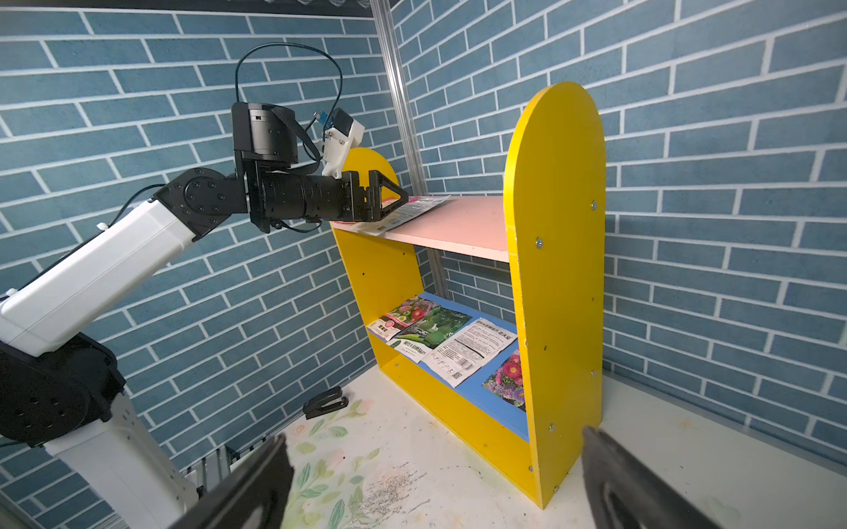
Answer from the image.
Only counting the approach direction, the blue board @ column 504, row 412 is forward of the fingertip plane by 26.2 cm.
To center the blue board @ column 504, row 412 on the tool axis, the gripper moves 11.6 cm right and 29.7 cm down.
